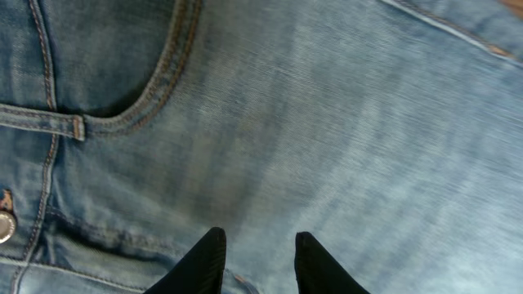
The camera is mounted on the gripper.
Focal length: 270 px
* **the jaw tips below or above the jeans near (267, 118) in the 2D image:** below
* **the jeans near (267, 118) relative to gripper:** right 0.4 cm / up 2.3 cm / forward 6.4 cm
